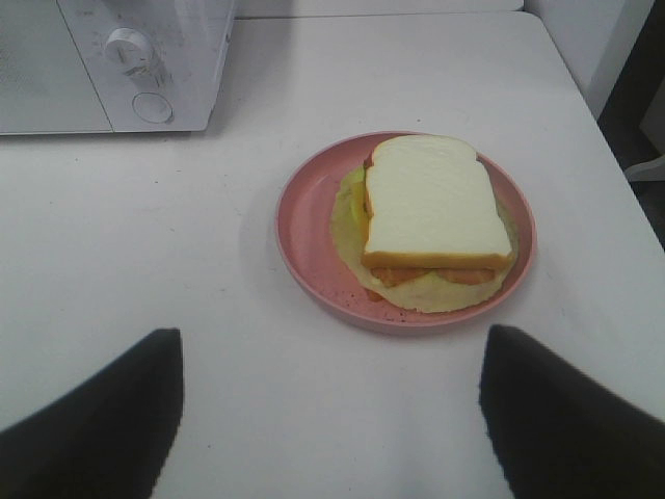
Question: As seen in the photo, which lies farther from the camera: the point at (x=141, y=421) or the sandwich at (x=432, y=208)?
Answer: The sandwich at (x=432, y=208).

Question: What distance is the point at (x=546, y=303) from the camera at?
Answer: 16.1 inches.

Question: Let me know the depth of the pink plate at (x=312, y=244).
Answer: 17.4 inches.

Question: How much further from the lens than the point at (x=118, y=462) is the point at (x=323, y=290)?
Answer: 12.8 inches.

